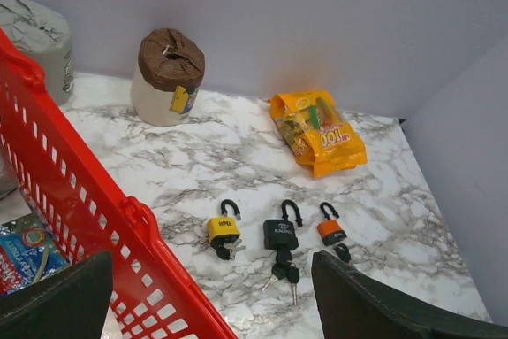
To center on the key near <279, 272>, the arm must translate right.
